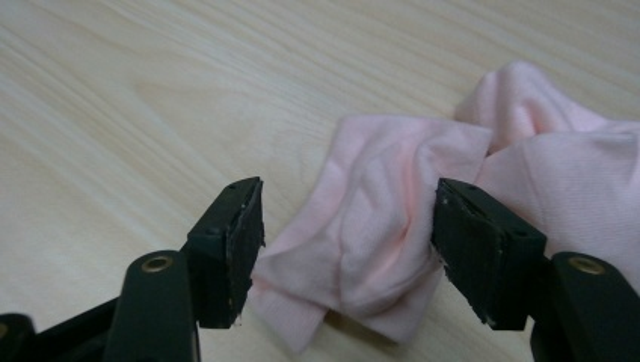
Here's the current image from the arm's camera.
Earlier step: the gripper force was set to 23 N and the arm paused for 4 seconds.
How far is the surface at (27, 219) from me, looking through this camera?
13.8 cm.
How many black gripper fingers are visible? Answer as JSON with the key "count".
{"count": 2}
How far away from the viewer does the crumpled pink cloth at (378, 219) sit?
10.6 cm.
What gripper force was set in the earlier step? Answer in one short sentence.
The gripper force was set to 23 N.
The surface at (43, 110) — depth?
15.6 cm.
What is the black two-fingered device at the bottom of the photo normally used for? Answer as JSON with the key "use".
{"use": "gripping and picking up objects"}
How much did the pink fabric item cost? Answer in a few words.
Can't tell from the photo.
